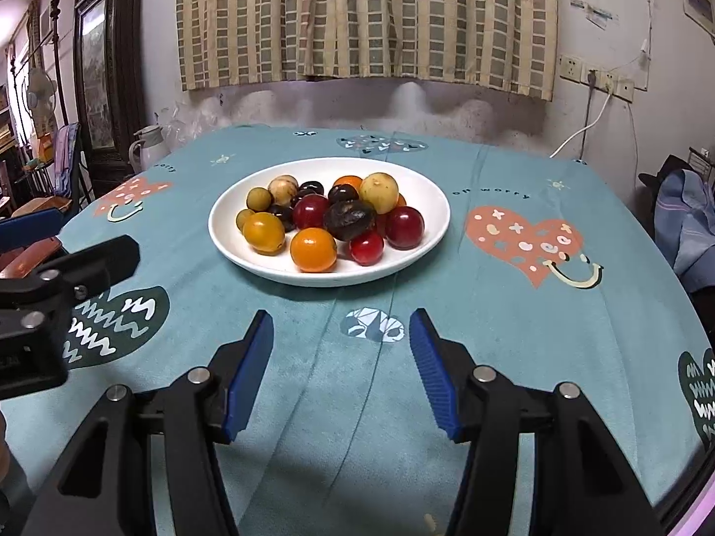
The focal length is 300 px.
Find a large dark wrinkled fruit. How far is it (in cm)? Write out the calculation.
Position in the image: (346, 221)
Opposite edges: (327, 230), (371, 206)
Span in pixels = √((371 − 327)² + (230 − 206)²) = 50 px
Actual span ≈ 4.2 cm
Depth = focal length × actual span ÷ span in pixels = 300 × 4.2 ÷ 50 = 25.2 cm
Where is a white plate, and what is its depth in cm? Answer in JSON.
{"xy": [420, 192], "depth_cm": 35.4}
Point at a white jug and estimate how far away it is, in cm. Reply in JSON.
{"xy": [151, 147], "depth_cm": 87.6}
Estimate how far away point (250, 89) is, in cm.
112.3
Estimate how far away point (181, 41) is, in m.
0.976
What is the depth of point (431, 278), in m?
0.259
